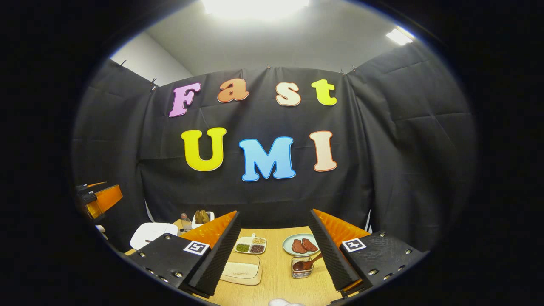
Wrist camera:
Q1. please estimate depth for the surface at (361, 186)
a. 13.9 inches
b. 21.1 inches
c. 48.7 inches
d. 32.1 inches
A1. d

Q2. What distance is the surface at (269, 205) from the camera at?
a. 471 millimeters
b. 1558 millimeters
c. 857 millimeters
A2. c

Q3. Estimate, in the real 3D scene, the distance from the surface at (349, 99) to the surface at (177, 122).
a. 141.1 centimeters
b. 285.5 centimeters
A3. a

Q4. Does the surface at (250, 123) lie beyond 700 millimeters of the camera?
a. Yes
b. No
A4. a

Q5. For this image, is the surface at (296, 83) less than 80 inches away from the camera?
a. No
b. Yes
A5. b

